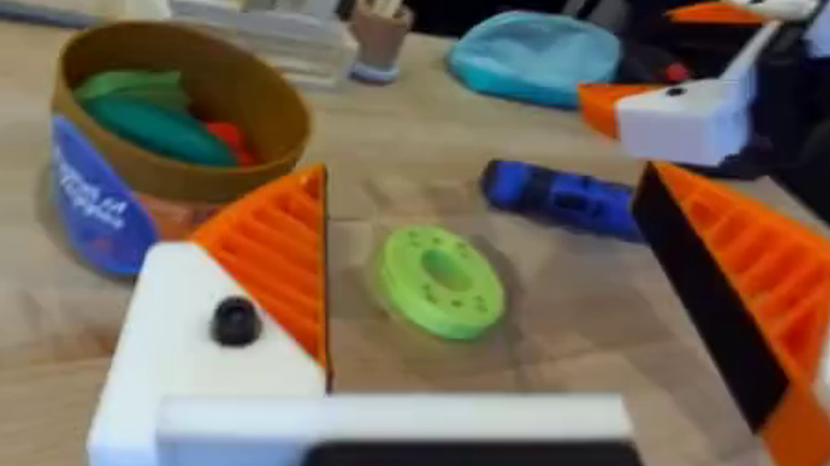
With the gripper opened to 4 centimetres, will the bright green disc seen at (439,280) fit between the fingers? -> Nope.
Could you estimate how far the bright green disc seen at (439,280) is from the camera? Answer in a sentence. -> Seen from the camera, the bright green disc seen at (439,280) lies at a depth of 47.2 centimetres.
